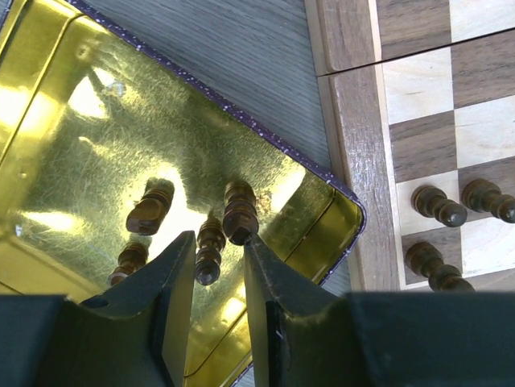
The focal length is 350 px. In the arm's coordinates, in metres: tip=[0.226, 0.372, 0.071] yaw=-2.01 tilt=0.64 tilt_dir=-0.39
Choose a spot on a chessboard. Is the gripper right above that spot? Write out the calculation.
Chessboard: pixel (447, 116)
Going straight down, the gripper lands at: (221, 208)
Error right in the image ≈ 0.108 m
Error up in the image ≈ 0.052 m
Image right, in the arm's axes = (cos(yaw), sin(yaw)) = (cos(-2.01), sin(-2.01)) = (-0.425, -0.905)
Image up, in the arm's axes = (-sin(yaw), cos(yaw)) = (0.905, -0.425)
Move = error right × image right + error up × image up = 0.108 × (-0.425, -0.905) + 0.052 × (0.905, -0.425) = (0.001, -0.120) m
Target = tip + move = (0.226, 0.372) + (0.001, -0.120) = (0.227, 0.252) m
Length of the move = √(0.001² + (-0.120)²) = 0.120 m
Lined up (within 0.02 m)? 0.120 ≥ 0.02, so no
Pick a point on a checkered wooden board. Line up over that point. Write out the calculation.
Checkered wooden board: pixel (367, 31)
Going straight down, the gripper lands at: (221, 208)
Error right in the image ≈ 0.066 m
Error up in the image ≈ 0.088 m
Image right, in the arm's axes = (cos(yaw), sin(yaw)) = (cos(-2.01), sin(-2.01)) = (-0.425, -0.905)
Image up, in the arm's axes = (-sin(yaw), cos(yaw)) = (0.905, -0.425)
Move = error right × image right + error up × image up = 0.066 × (-0.425, -0.905) + 0.088 × (0.905, -0.425) = (0.052, -0.097) m
Target = tip + move = (0.226, 0.372) + (0.052, -0.097) = (0.278, 0.275) m
Length of the move = √(0.052² + (-0.097)²) = 0.110 m
Lined up already (within 0.02 m)? 0.110 ≥ 0.02, so no
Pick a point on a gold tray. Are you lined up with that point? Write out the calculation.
Gold tray: pixel (87, 120)
Going straight down, the gripper lands at: (221, 208)
Error right in the image ≈ -0.073 m
Error up in the image ≈ 0.049 m
Image right, in the arm's axes = (cos(yaw), sin(yaw)) = (cos(-2.01), sin(-2.01)) = (-0.425, -0.905)
Image up, in the arm's axes = (-sin(yaw), cos(yaw)) = (0.905, -0.425)
Move = error right × image right + error up × image up = -0.073 × (-0.425, -0.905) + 0.049 × (0.905, -0.425) = (0.075, 0.045) m
Target = tip + move = (0.226, 0.372) + (0.075, 0.045) = (0.301, 0.417) m
Length of the move = √(0.075² + 0.045²) = 0.087 m
Lined up (within 0.02 m)? 0.087 ≥ 0.02, so no
